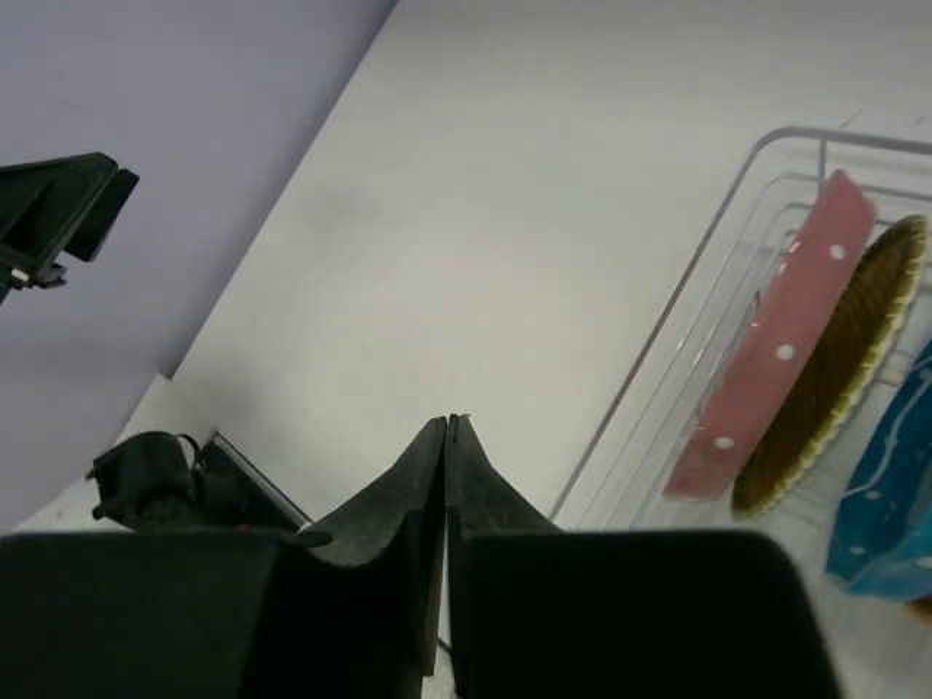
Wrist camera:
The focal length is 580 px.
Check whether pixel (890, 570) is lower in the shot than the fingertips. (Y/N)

Y

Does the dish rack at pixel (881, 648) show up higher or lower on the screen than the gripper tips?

Lower

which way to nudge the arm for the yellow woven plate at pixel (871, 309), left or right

Right

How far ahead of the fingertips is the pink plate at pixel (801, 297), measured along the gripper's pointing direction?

About 8.1 cm

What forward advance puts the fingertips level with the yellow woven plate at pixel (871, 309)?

About 8.6 cm

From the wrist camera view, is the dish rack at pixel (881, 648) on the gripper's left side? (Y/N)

N

